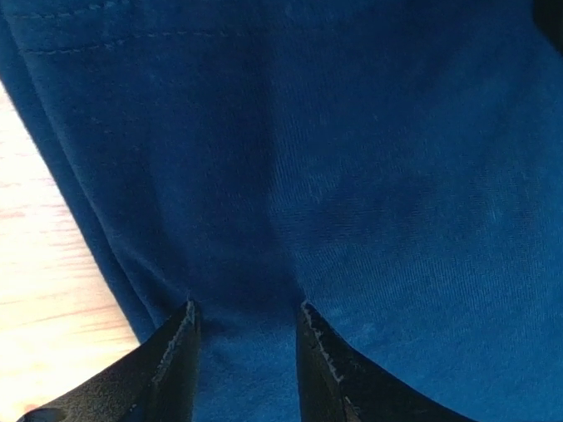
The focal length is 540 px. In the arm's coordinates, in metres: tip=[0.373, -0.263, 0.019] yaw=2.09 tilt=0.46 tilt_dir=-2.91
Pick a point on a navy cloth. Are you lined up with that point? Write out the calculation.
Navy cloth: at (318, 124)
Spot straight below the gripper: (244, 307)
Gap right in the image ≈ 0.018 m
Gap up in the image ≈ 0.052 m
Image right, in the arm's axes = (cos(yaw), sin(yaw)) = (cos(2.09), sin(2.09)) = (-0.496, 0.868)
Image up, in the arm's axes = (-sin(yaw), cos(yaw)) = (-0.868, -0.496)
Move = gap right × image right + gap up × image up = 0.018 × (-0.496, 0.868) + 0.052 × (-0.868, -0.496) = (-0.054, -0.010) m
Target = tip + move = (0.373, -0.263) + (-0.054, -0.010) = (0.319, -0.273) m
Length of the move = √((-0.054)² + (-0.010)²) = 0.055 m
Lined up (within 0.02 m)? 0.055 ≥ 0.02, so no
